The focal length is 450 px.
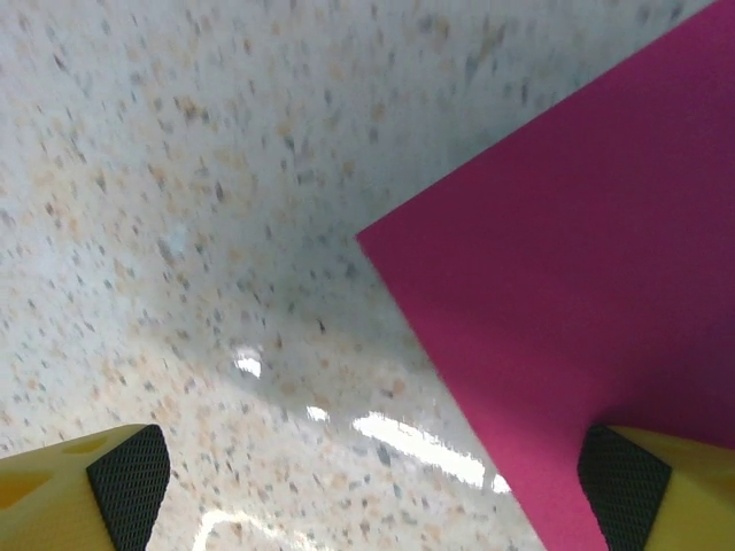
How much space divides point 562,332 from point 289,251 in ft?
0.199

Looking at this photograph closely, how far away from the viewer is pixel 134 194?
112 mm

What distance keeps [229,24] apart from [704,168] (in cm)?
9.7

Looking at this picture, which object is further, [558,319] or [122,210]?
[122,210]

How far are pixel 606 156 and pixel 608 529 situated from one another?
0.230 ft

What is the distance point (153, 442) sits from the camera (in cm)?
8.8

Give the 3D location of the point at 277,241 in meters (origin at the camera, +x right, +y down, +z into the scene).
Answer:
(-0.021, -0.009, 0.103)

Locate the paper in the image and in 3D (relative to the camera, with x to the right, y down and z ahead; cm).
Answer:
[573, 254], at (3.9, -0.5, 8.6)

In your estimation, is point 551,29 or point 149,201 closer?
point 551,29

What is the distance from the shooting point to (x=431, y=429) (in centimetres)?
10.2

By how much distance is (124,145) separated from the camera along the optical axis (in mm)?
110

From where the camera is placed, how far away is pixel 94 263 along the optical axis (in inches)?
4.72

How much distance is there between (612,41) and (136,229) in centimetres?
11.2

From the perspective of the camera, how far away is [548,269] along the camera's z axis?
0.288ft

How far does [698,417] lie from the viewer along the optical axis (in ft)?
0.280

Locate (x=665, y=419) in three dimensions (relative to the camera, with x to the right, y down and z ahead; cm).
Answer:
(5.8, 2.7, 8.7)

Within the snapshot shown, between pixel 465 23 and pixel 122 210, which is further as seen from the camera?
pixel 122 210

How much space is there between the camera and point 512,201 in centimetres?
8.7
